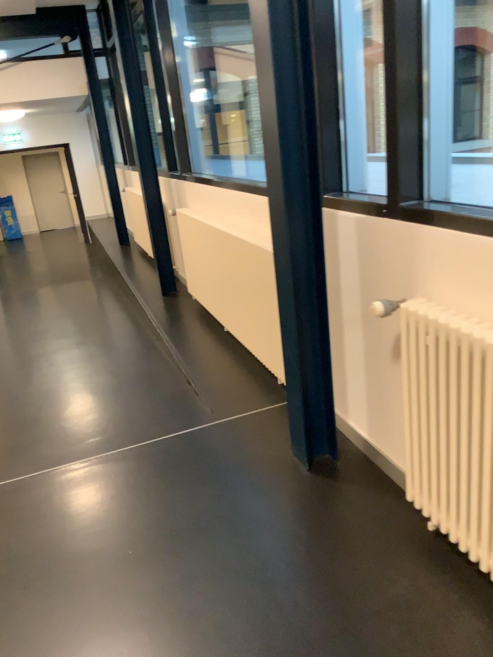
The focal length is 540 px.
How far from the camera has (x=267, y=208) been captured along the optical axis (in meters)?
2.27

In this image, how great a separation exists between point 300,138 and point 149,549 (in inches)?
63.0

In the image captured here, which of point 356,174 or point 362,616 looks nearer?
point 362,616

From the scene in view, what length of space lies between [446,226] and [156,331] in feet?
10.4

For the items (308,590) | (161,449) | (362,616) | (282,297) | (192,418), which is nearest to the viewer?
(362,616)

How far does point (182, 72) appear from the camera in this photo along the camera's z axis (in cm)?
462

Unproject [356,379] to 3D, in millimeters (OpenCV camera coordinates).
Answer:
(488, 256, 2373)

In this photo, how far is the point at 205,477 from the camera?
7.81 feet

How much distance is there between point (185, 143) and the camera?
4.73 m

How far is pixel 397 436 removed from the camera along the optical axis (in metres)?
2.11

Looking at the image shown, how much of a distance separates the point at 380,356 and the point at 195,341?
6.76 feet

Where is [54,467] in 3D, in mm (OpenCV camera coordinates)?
(-917, 699, 2602)

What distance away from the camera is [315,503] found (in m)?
2.13

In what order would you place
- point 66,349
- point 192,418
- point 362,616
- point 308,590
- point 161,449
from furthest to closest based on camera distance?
1. point 66,349
2. point 192,418
3. point 161,449
4. point 308,590
5. point 362,616

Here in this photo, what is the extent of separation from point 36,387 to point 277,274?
2.28m

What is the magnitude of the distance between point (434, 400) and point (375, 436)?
2.31 feet

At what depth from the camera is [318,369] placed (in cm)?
219

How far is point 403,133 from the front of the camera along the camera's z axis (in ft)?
5.97

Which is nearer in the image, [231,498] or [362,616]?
[362,616]

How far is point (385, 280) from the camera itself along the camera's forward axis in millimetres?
1977

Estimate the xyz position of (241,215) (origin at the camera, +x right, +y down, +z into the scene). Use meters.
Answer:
(-0.02, -0.63, 3.24)

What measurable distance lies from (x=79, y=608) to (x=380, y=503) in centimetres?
113
